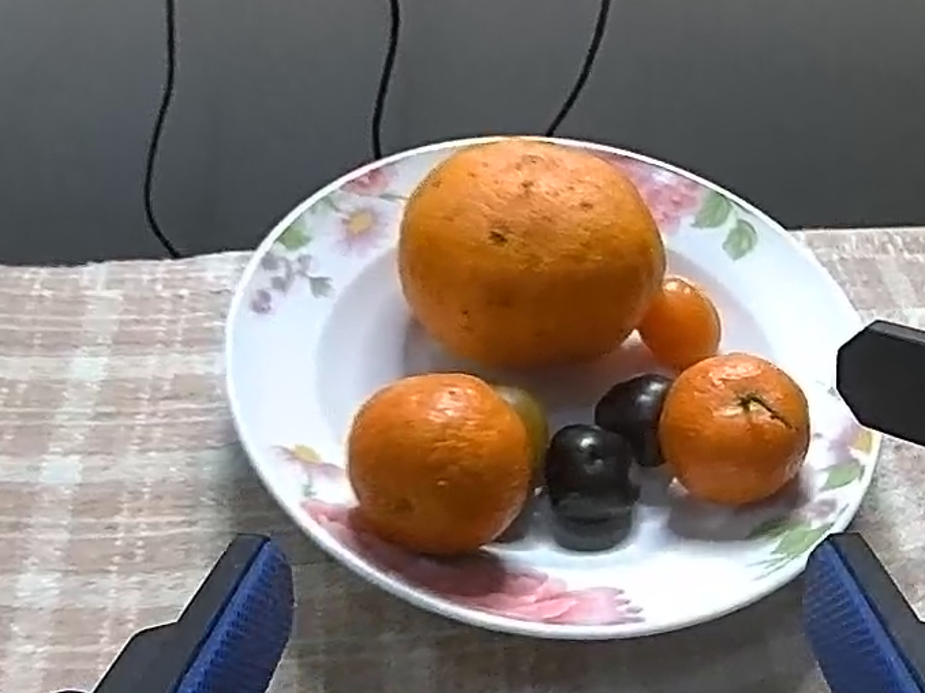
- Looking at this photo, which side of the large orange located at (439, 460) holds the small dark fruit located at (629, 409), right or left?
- Right.
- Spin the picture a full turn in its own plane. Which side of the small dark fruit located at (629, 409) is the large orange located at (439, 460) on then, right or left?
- Left.
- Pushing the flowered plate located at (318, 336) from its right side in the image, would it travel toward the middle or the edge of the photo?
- The edge.
